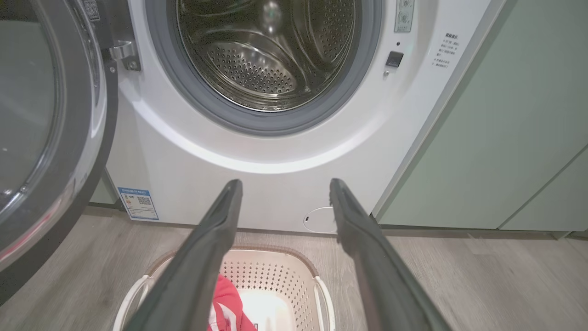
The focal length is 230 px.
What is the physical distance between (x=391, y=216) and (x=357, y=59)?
0.420 meters

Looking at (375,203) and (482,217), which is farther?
(482,217)

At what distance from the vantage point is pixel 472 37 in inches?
13.08

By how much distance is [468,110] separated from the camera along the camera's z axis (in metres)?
0.403

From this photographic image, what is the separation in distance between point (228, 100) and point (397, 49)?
0.297 m

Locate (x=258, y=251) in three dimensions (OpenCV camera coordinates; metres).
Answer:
(-0.067, 0.177, 0.427)

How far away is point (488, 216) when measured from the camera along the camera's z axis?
24.74 inches

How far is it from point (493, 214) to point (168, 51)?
871mm

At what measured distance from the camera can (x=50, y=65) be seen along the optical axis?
21.3 cm

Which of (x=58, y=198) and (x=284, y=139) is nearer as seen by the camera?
(x=58, y=198)

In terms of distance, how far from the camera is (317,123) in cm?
43.0

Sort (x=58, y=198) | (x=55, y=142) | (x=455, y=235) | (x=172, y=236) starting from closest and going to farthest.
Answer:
(x=58, y=198) → (x=55, y=142) → (x=172, y=236) → (x=455, y=235)

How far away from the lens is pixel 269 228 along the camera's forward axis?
596mm

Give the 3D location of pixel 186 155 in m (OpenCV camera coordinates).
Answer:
(-0.205, -0.006, 0.433)

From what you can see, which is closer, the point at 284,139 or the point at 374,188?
the point at 284,139

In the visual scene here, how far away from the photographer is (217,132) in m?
0.427

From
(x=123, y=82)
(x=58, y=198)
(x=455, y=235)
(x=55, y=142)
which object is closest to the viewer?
(x=58, y=198)

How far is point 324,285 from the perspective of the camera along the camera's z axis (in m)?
0.372

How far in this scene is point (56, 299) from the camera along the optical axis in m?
0.421

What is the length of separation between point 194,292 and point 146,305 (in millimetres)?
11

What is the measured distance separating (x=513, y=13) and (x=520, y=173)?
40.0 cm

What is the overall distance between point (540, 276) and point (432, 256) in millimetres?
374

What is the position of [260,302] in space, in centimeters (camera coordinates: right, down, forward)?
(-7.1, 30.7, 47.4)
